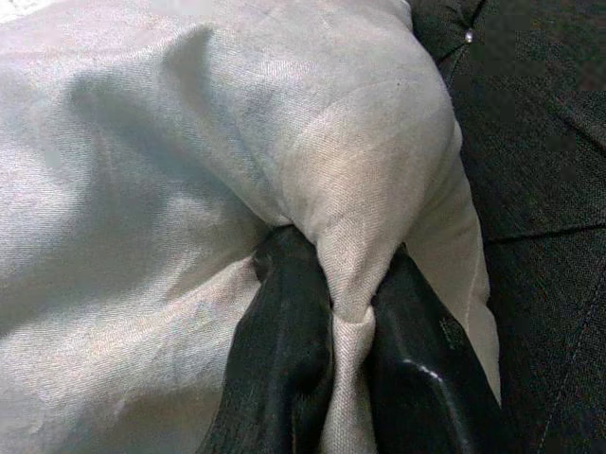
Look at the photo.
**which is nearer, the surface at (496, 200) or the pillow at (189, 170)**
pillow at (189, 170)

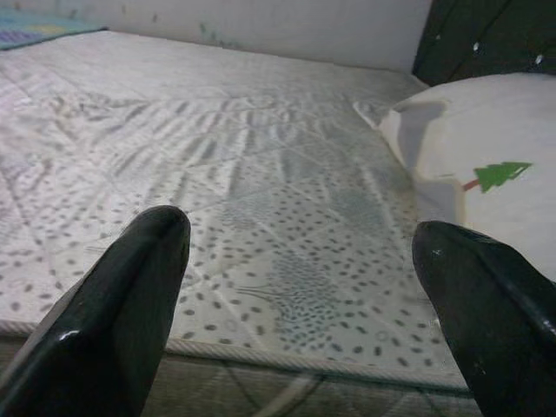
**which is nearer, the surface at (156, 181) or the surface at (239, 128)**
surface at (156, 181)

